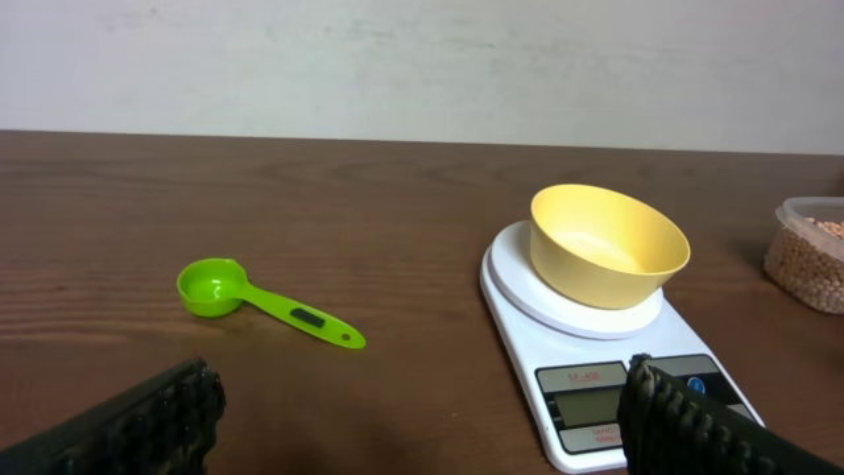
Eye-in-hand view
**Question:** For someone looking through this camera's viewfinder, is the bowl at x=611, y=250 on their right or left?
**Answer:** right

**Question:** Moving the bowl at x=611, y=250 the greatest distance sideways to touch a side border, which border, left or right, would it touch?
**Answer:** left

